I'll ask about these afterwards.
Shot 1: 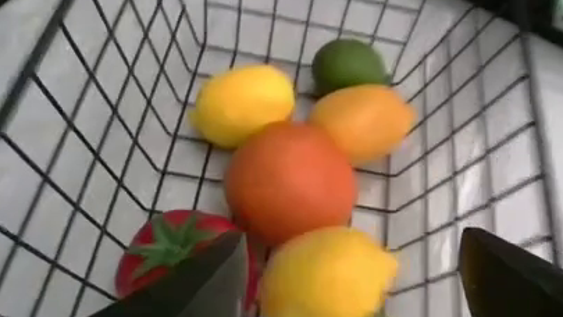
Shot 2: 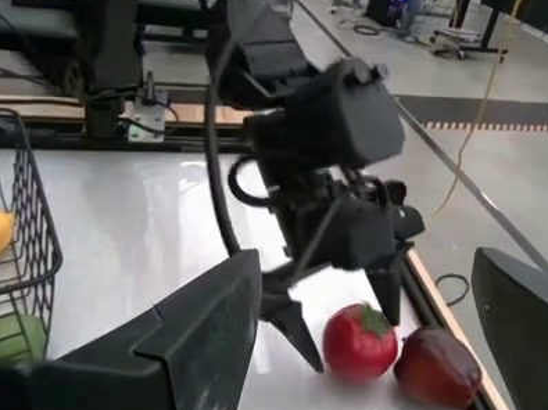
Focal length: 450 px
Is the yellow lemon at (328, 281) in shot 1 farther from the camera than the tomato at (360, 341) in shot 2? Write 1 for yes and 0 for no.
0
